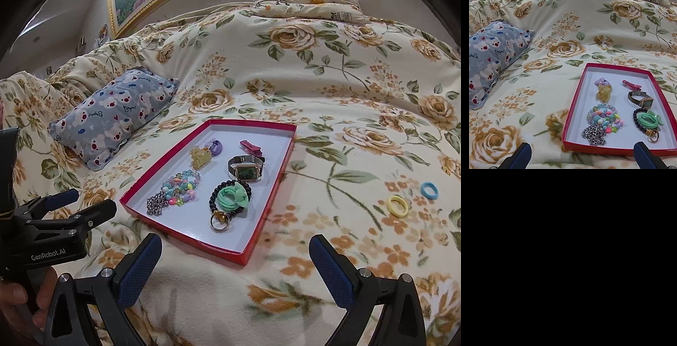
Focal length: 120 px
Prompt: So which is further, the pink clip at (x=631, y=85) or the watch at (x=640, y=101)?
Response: the pink clip

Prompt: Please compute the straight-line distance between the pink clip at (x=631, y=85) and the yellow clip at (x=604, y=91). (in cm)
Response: 10.0 cm

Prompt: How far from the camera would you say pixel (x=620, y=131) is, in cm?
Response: 20.4 cm

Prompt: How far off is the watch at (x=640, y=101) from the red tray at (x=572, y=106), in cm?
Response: 15.2 cm

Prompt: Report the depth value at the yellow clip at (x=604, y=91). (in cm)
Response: 27.2 cm

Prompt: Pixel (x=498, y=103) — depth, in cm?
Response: 35.4 cm

